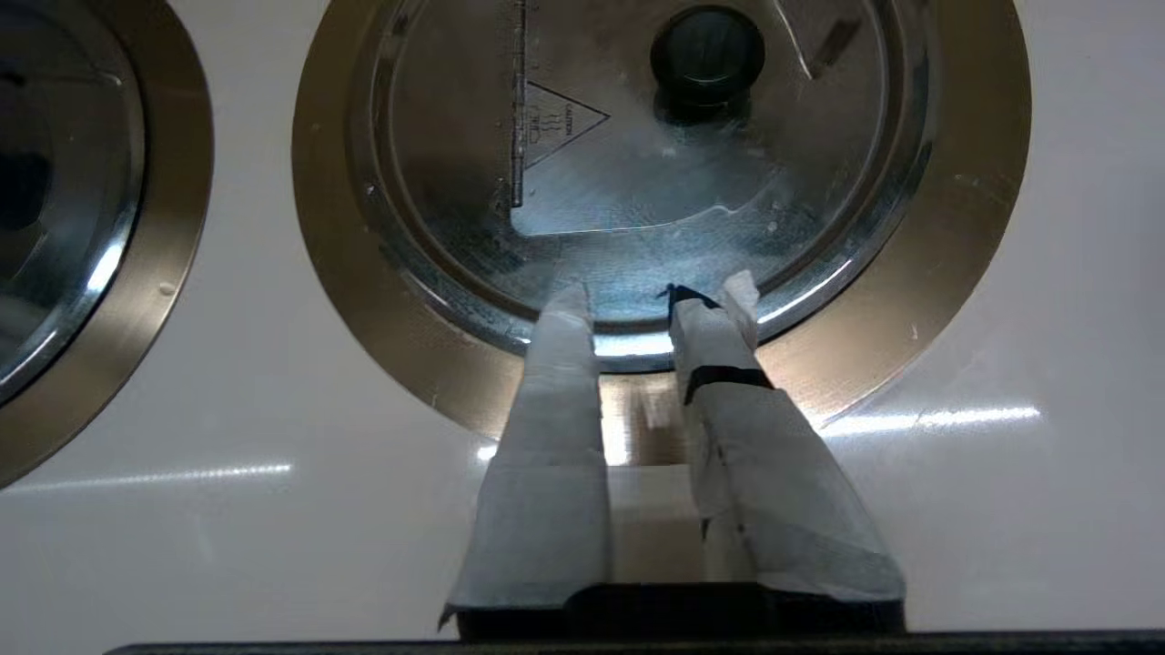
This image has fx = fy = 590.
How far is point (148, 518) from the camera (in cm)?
23.4
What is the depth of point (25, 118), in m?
0.288
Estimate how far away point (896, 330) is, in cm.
20.5
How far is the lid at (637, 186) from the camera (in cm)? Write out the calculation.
Actual span ≈ 21.9 cm
Endpoints: (360, 186), (911, 186)
Apparent span = 911 − 360 = 551 px
Depth = focal length × actual span ÷ apparent span = 590 × 21.9 ÷ 551 = 23.5 cm
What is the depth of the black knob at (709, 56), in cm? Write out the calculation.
Actual span ≈ 4.3 cm
Endpoints: (651, 56), (764, 56)
Apparent span = 764 − 651 = 113 px
Depth = focal length × actual span ÷ apparent span = 590 × 4.3 ÷ 113 = 22.5 cm
